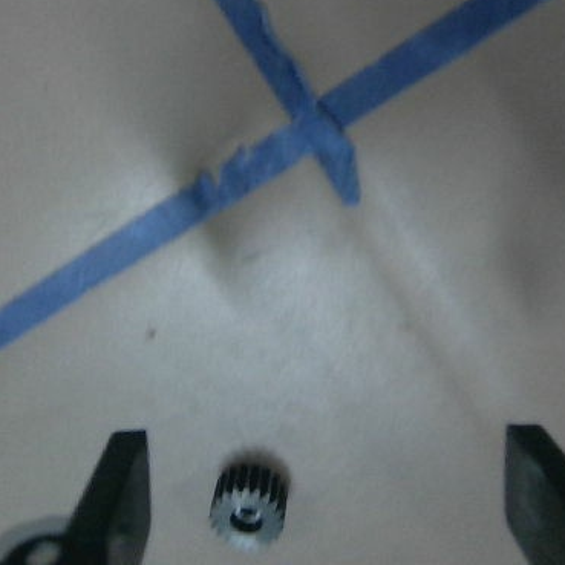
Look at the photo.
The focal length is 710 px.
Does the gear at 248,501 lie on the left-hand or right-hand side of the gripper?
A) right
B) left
B
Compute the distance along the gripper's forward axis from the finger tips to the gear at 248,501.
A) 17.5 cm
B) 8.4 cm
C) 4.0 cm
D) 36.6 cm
C
